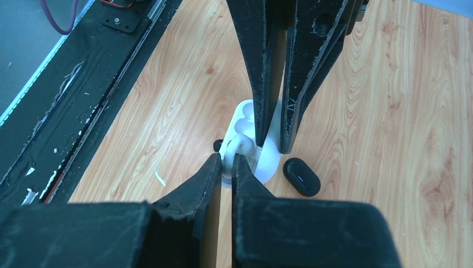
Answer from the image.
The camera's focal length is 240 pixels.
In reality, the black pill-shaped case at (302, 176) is 39 mm wide.
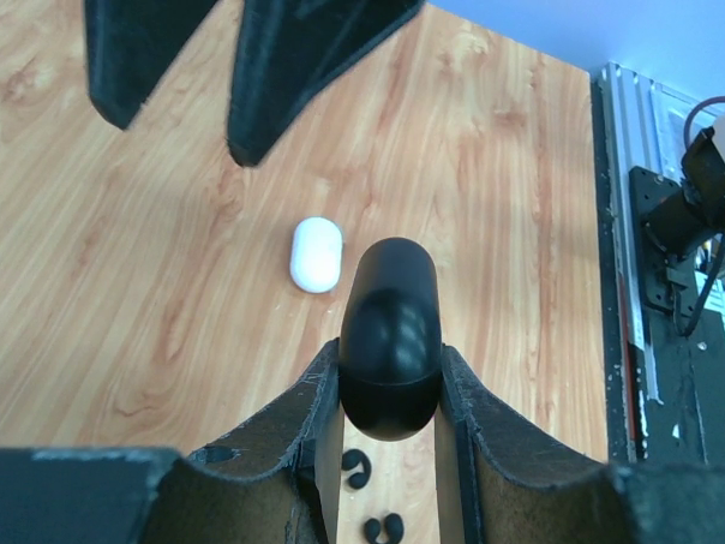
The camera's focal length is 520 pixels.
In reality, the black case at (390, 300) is 24 mm wide.
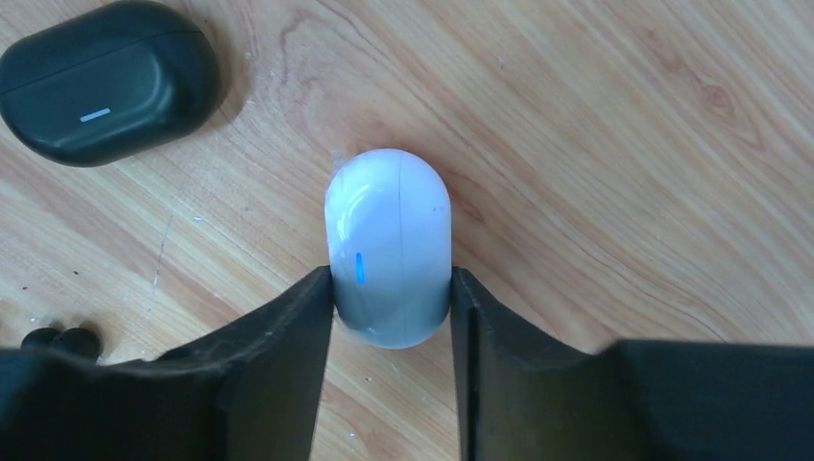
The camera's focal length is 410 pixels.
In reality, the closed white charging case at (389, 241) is 39 mm wide.
